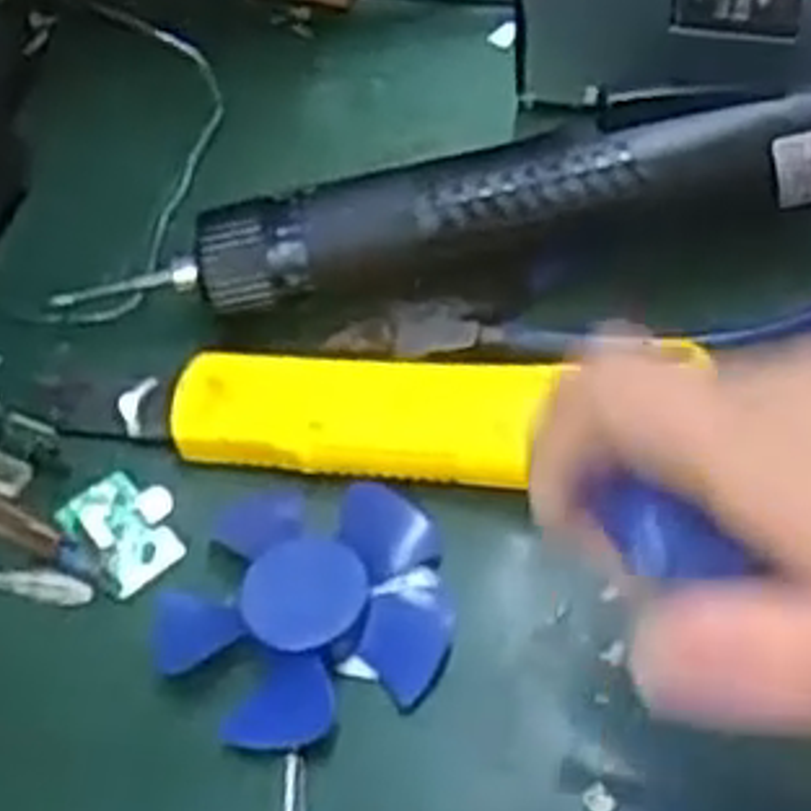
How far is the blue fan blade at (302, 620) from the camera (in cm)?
38.7
